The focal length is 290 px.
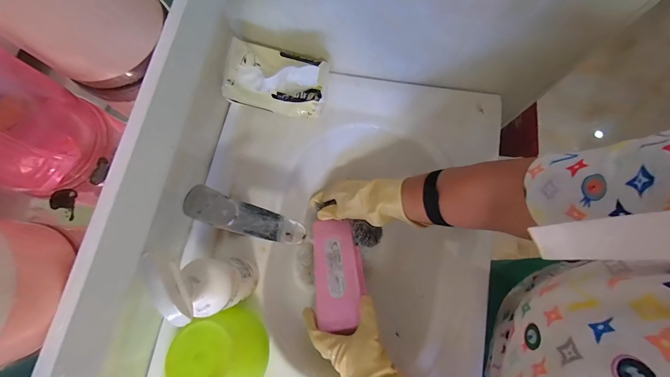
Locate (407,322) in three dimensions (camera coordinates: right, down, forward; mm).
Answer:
(124, 227, 491)

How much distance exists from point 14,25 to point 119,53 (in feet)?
0.137

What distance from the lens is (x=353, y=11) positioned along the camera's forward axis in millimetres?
403

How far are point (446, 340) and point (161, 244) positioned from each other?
0.447 metres

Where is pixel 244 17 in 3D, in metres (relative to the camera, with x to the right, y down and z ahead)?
(-0.142, -0.268, 0.454)

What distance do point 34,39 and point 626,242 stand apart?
13.27 inches

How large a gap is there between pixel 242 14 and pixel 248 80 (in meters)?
0.105

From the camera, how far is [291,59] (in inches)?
18.56

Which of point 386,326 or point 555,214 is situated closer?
point 555,214

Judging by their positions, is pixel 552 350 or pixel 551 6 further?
pixel 551 6

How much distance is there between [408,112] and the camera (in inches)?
20.44

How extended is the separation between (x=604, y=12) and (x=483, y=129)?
0.201 m

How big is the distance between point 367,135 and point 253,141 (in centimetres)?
21.5

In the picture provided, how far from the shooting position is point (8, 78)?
15.3 centimetres

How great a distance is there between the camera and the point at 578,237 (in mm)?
187

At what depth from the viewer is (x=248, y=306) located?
0.453m

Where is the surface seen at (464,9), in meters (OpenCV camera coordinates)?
(0.157, -0.217, 0.350)

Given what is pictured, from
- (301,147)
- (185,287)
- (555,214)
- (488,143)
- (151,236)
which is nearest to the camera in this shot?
(555,214)

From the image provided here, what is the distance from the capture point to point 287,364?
45.6cm

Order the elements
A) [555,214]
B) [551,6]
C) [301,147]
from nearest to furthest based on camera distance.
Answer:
[555,214], [551,6], [301,147]

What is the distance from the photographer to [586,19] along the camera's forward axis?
1.105 feet

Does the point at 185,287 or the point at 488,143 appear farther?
the point at 488,143

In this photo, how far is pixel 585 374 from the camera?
0.616 ft
